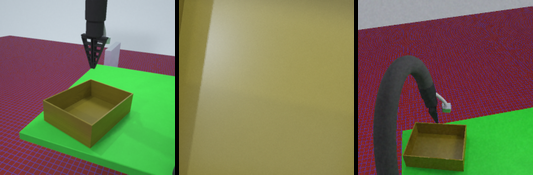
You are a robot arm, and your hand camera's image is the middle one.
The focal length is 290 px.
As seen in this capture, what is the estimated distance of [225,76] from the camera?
0.863 feet

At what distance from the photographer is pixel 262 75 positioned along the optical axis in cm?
26.1

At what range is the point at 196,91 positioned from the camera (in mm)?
268

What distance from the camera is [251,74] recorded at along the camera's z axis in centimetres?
26.1

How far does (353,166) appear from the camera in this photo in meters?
0.271

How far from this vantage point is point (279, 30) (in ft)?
0.826

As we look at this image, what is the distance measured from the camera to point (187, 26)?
25.7 cm

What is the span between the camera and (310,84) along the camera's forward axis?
259 mm

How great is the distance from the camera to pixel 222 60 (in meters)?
0.260
